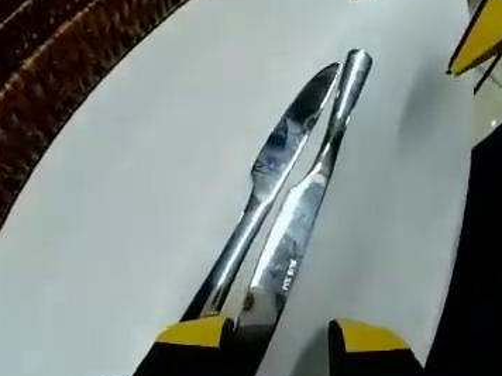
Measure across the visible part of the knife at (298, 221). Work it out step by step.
True size ≈ 1.7 cm
Opposite edges: (279, 213), (311, 226)
Size in the image = √((311 − 279)² + (226 − 213)²) = 35 px
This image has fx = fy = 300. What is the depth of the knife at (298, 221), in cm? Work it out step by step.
Depth = focal length × true size ÷ size in the image = 300 × 1.7 ÷ 35 = 14.6 cm
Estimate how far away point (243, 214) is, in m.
0.142
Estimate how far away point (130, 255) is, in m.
0.123
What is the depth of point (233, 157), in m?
0.154
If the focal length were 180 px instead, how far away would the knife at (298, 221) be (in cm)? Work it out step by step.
Depth = focal length × true size ÷ size in the image = 180 × 1.7 ÷ 35 = 8.7 cm
